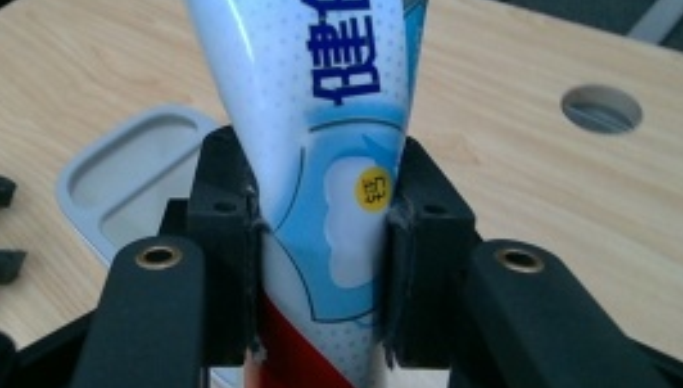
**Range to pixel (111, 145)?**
248 mm

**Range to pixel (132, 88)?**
439 mm

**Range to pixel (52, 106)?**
430 mm

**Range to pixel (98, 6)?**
520 mm

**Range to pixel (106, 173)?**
250 mm

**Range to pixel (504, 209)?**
357 mm

